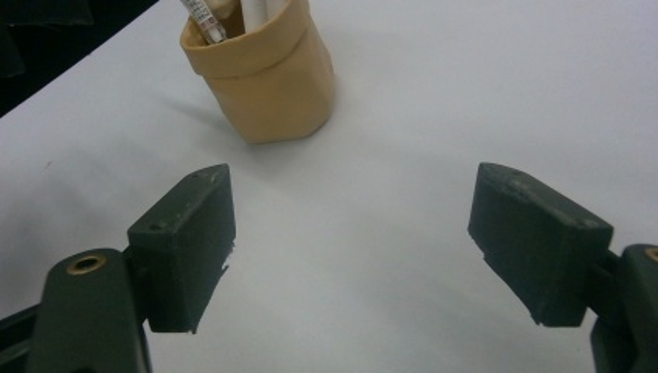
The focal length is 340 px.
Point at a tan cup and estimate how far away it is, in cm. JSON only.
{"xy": [266, 70], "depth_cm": 17.1}
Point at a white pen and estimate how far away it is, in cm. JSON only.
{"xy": [213, 31], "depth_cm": 18.6}
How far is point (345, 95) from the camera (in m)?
0.230
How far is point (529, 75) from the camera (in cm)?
19.6
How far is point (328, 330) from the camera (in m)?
0.146
